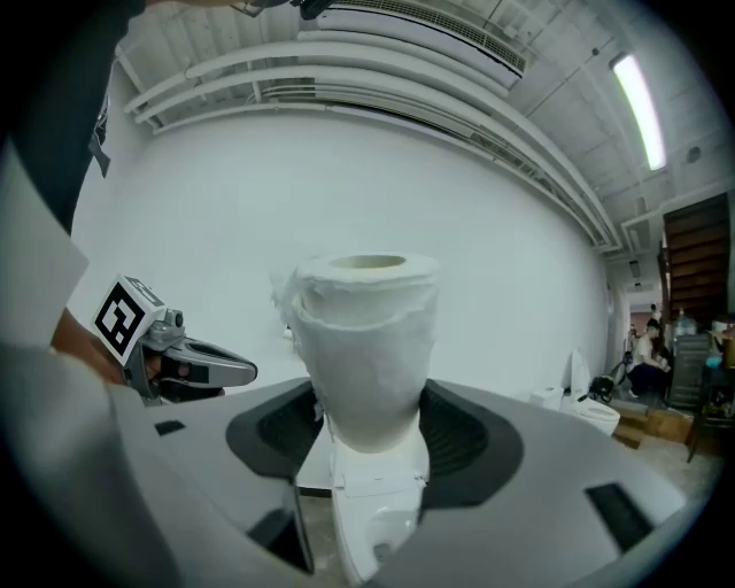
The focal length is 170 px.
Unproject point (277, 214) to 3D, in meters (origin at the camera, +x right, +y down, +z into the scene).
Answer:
(-0.499, -0.422, 0.804)

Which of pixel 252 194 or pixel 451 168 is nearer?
pixel 252 194

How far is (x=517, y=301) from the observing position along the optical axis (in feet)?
3.418

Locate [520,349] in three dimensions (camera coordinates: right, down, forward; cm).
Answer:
(109.3, 41.0, 101.0)

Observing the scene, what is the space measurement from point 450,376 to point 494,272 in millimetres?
731

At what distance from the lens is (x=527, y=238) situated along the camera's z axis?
3.770 feet

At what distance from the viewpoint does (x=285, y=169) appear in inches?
32.80

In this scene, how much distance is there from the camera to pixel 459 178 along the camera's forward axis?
1063 mm

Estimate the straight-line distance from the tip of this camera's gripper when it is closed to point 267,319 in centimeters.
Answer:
80.8

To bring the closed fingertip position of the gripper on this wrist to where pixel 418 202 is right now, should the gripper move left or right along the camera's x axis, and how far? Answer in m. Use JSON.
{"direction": "right", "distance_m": 0.292}

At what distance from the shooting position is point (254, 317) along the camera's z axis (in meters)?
0.736

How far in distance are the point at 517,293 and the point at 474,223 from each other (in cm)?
59.8

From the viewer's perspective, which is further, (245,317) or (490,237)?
(490,237)

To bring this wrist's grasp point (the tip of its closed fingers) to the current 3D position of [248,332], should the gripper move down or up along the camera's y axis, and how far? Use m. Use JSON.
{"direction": "down", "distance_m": 0.132}

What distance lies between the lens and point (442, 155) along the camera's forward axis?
1.062 metres

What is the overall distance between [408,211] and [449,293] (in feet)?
1.736

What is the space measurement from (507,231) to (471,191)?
0.415 meters

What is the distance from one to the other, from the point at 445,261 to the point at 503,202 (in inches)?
35.06

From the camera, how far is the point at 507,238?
108.9cm

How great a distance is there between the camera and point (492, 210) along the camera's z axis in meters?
1.089

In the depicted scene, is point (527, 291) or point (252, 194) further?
point (527, 291)

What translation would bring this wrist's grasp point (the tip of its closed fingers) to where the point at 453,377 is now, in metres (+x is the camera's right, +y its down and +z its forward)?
(0.472, 0.426, 0.780)

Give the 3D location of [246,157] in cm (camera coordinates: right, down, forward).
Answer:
(-80.3, -87.2, 79.3)

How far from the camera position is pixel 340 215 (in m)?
0.865

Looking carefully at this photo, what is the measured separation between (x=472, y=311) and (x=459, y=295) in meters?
0.133
